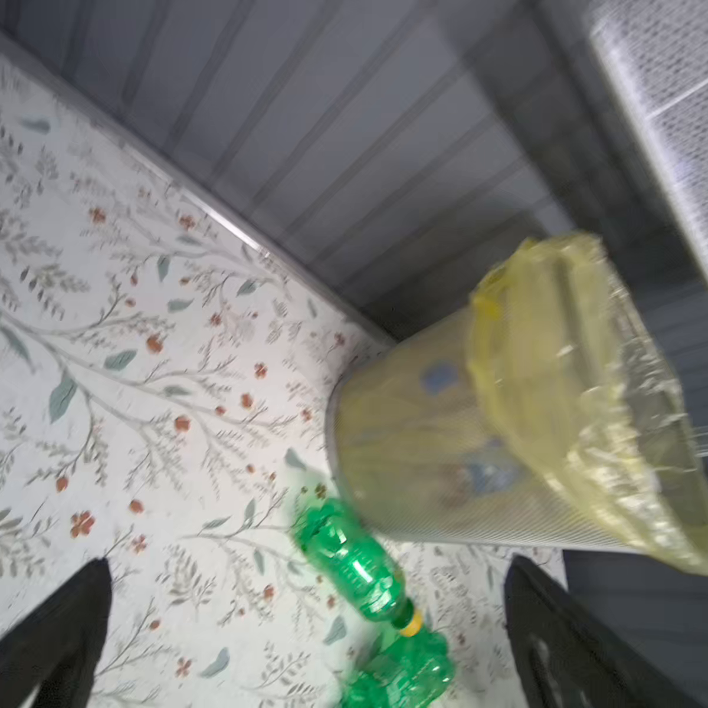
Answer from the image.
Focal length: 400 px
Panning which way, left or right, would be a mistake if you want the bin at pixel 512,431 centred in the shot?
Left

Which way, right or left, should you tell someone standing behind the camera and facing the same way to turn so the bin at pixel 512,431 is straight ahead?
Right

